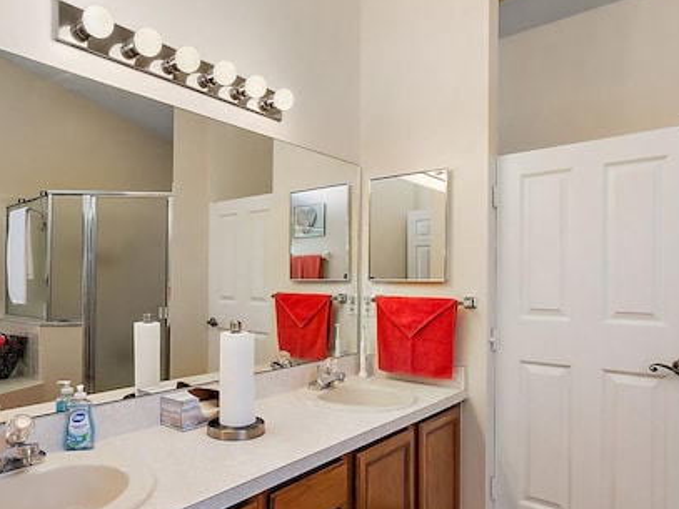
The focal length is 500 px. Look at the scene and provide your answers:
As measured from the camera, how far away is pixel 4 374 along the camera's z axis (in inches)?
49.6

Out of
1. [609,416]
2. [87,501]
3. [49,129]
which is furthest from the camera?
[609,416]

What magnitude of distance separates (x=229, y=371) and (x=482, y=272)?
127 centimetres

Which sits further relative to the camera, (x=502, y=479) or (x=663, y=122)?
(x=663, y=122)

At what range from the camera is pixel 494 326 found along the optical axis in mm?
2342

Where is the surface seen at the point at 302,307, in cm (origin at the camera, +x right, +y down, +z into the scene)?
(-18, 25, 233)

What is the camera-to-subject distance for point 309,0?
7.82 feet

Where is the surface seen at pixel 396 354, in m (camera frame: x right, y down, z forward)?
(0.26, 0.47, 2.39)

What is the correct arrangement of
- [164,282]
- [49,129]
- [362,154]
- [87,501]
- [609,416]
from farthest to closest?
[362,154] → [609,416] → [164,282] → [49,129] → [87,501]

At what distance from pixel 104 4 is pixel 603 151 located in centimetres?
192

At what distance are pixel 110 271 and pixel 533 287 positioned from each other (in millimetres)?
1731

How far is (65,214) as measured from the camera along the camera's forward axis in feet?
4.67

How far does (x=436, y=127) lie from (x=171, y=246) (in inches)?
54.3

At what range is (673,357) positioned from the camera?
199 cm

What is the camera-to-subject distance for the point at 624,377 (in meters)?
2.09

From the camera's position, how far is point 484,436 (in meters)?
2.27

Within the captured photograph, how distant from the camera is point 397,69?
101 inches

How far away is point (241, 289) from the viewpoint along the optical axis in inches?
78.4

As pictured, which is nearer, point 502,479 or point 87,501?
point 87,501

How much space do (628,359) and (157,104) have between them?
2005mm

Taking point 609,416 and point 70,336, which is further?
point 609,416

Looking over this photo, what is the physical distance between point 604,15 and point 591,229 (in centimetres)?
153

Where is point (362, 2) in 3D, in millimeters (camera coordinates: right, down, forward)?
(110, -1318, 2709)
